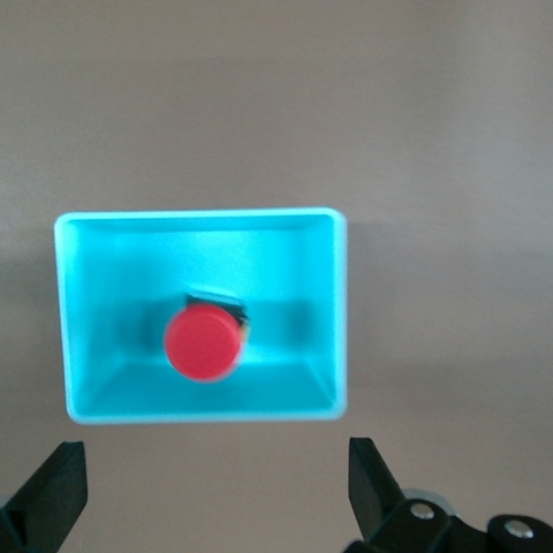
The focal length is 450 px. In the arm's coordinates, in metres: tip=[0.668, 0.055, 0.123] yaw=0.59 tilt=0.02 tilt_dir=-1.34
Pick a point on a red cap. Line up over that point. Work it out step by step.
Red cap: pixel (202, 334)
Where the gripper would land: (234, 352)
Gap right in the picture ≈ -0.012 m
Gap up in the picture ≈ 0.031 m
Picture right, in the arm's axes = (cos(yaw), sin(yaw)) = (cos(0.59), sin(0.59)) = (0.831, 0.556)
Picture up, in the arm's axes = (-sin(yaw), cos(yaw)) = (-0.556, 0.831)
Move = gap right × picture right + gap up × picture up = -0.012 × (0.831, 0.556) + 0.031 × (-0.556, 0.831) = (-0.027, 0.019) m
Target = tip + move = (0.668, 0.055) + (-0.027, 0.019) = (0.641, 0.074) m
Distance to move = √((-0.027)² + 0.019²) = 0.033 m
Already lined up (within 0.02 m)? 0.033 ≥ 0.02, so no
